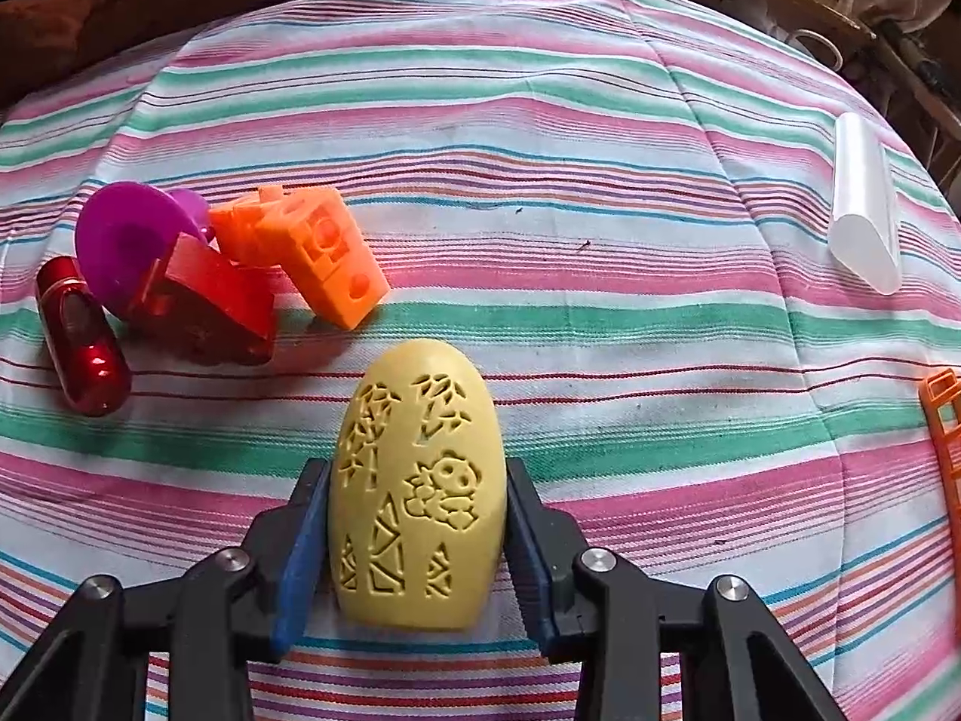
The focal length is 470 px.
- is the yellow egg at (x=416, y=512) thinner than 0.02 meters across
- nope
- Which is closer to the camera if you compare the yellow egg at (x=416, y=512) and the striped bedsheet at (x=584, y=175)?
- the yellow egg
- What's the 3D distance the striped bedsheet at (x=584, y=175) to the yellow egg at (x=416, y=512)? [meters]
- 0.151 meters
